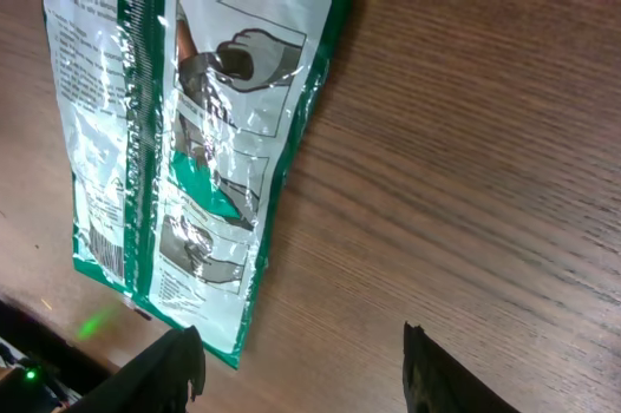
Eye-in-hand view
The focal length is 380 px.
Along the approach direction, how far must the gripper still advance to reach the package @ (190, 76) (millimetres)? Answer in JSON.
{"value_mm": 80}
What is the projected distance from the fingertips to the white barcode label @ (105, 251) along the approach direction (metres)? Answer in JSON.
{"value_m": 0.135}
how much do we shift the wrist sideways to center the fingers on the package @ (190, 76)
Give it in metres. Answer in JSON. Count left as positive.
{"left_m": 0.039}
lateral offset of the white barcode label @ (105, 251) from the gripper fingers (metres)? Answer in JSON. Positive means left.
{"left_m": 0.119}
